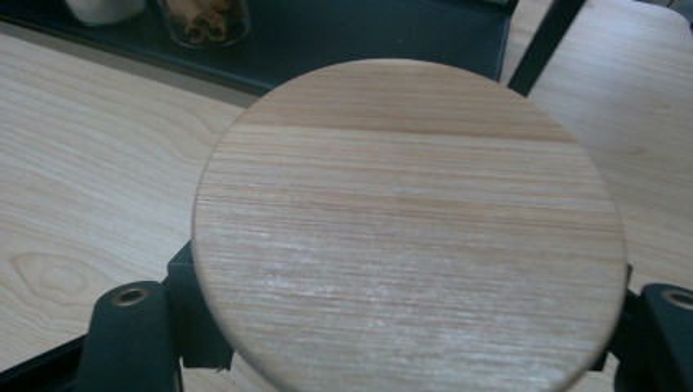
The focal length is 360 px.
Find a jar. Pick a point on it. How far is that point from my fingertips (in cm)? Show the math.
Where the fingertips would meet: at (374, 216), depth: about 11.2 cm
Jar: at (208, 23), depth: about 26.2 cm
Forward = object depth - fingertip depth = 26.2 - 11.2 = 15.0 cm
Right of the fingertips: about -11.1 cm
Down from the fingertips: about -13.4 cm
Distance = sqrt(forward^2 + right^2 + down^2) = sqrt(15.0^2 + (-11.1)^2 + (-13.4)^2) = 23.0 cm
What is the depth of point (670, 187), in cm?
23.4
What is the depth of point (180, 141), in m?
0.237
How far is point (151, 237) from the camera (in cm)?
19.6
